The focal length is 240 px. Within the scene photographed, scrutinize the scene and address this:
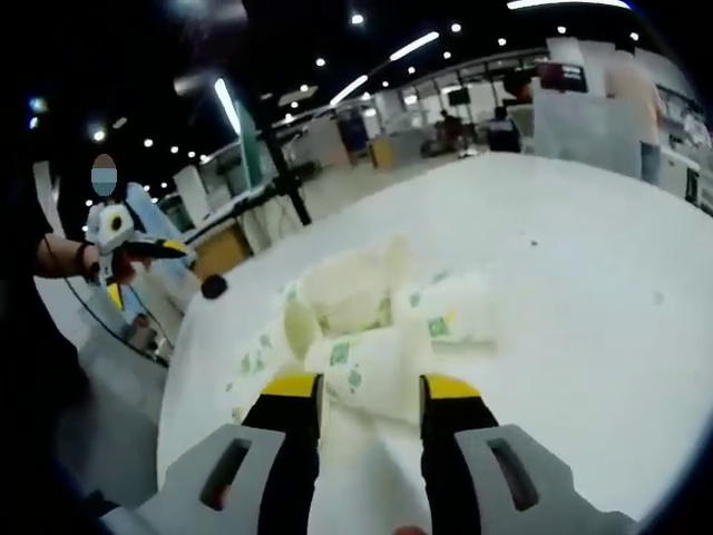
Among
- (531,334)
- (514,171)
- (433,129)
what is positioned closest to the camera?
(531,334)

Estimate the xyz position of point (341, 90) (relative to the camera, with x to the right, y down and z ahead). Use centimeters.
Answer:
(-67.1, -446.5, 458.7)

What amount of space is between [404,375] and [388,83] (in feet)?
21.315

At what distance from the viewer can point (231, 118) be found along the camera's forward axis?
3.687 metres

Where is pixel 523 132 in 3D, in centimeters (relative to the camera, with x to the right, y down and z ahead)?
(124.8, -112.1, 135.8)

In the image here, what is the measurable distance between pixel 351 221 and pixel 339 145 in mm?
5673

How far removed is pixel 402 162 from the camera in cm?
468.5

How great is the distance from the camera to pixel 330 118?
4.938m

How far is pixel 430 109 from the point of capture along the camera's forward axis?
4.494 metres

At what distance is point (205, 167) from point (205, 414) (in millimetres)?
6646

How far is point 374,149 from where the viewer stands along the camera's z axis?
4735 millimetres

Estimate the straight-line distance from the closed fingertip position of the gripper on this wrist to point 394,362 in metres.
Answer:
0.007

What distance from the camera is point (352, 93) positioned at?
4.641 m

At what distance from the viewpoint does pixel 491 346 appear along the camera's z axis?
0.178m

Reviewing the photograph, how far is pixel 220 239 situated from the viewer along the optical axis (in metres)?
1.587

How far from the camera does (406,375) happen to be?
0.130 m

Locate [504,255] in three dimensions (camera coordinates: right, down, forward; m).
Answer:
(0.175, -0.019, 0.269)

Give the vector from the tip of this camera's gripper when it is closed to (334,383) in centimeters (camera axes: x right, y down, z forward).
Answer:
(-3.4, 2.2, 2.0)

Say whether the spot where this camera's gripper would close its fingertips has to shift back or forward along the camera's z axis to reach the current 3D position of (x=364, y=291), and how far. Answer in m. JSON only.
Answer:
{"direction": "forward", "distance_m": 0.055}

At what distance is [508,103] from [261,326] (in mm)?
5105

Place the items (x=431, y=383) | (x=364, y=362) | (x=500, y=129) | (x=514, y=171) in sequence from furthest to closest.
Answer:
(x=500, y=129)
(x=514, y=171)
(x=364, y=362)
(x=431, y=383)

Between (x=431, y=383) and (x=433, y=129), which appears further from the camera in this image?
(x=433, y=129)

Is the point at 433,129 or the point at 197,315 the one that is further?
the point at 433,129

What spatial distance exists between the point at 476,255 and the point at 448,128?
555.5 centimetres

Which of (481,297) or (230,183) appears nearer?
(481,297)

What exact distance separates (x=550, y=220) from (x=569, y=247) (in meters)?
0.086

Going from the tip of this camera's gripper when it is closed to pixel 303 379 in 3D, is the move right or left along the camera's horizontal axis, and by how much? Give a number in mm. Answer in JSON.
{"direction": "left", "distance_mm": 41}
